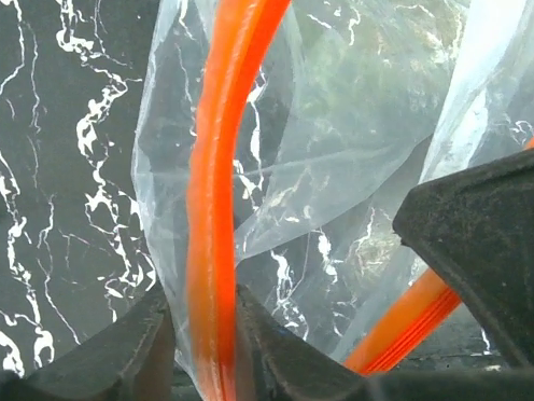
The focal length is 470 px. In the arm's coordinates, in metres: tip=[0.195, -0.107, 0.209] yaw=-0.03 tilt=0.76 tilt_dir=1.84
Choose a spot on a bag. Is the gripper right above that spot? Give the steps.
Bag: pixel (415, 73)
Where the gripper would land: (200, 292)
Error right in the picture: about 0.086 m
Error up in the picture: about 0.098 m
Picture right, in the arm's axes = (cos(yaw), sin(yaw)) = (cos(-0.03), sin(-0.03)) = (1.000, -0.030)
Picture up, in the arm's axes = (-sin(yaw), cos(yaw)) = (0.030, 1.000)
Move = error right * picture right + error up * picture up = 0.086 * (1.000, -0.030) + 0.098 * (0.030, 1.000) = (0.089, 0.095) m
New position = tip + move = (0.195, -0.107) + (0.089, 0.095) = (0.284, -0.012) m
Length of the move = sqrt(0.089^2 + 0.095^2) = 0.130 m
Lined up (within 0.02 m)? 0.130 >= 0.02, so no
